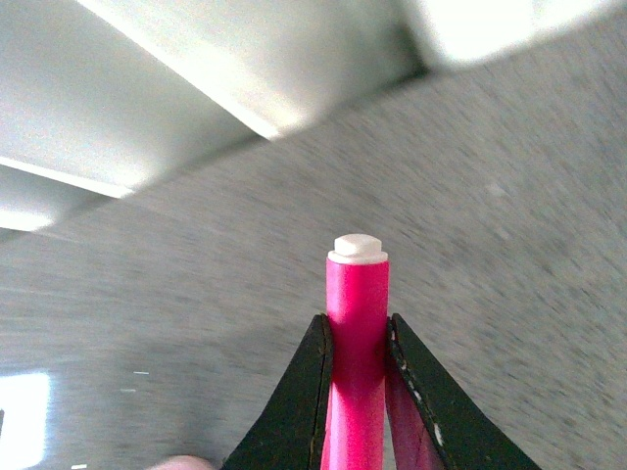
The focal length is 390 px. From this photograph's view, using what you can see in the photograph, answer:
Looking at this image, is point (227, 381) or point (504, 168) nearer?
point (504, 168)

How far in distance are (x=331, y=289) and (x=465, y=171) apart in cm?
14.4

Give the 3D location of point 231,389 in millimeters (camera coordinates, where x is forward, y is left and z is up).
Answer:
(253, 53, -97)

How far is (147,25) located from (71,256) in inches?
12.33

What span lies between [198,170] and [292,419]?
0.942 ft

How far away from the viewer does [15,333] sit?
0.419 meters

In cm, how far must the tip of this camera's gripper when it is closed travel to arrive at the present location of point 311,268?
14.3

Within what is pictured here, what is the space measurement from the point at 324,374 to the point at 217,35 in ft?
0.540

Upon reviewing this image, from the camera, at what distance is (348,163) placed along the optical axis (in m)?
0.246

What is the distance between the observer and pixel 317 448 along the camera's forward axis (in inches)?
2.74

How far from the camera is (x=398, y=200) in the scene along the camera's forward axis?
22.3 cm

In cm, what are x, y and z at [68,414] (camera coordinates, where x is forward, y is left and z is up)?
(33.8, 21.5, -15.3)

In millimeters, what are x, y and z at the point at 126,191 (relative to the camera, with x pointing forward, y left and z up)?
(336, 162, 42)

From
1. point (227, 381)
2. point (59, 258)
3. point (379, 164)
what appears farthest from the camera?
point (59, 258)

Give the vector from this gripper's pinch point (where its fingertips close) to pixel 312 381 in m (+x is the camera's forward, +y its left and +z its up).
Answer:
(-0.027, 0.008, -0.004)

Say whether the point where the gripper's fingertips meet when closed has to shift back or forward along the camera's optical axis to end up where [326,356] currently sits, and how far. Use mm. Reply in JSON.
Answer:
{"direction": "back", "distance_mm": 19}

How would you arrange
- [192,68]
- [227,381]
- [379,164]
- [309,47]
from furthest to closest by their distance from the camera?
[227,381] → [379,164] → [309,47] → [192,68]

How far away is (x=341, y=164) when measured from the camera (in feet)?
0.816

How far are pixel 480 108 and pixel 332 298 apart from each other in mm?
167

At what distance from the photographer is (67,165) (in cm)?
27.5

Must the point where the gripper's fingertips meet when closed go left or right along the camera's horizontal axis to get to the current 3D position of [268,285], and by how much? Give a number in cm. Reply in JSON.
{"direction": "left", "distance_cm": 3.7}

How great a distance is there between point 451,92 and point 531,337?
0.137m

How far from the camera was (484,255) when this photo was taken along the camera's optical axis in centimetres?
19.2

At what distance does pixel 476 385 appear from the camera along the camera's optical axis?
0.594ft

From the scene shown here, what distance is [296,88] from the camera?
23.1 cm

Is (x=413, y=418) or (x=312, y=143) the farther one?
(x=312, y=143)

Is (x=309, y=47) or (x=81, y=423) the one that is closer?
(x=309, y=47)
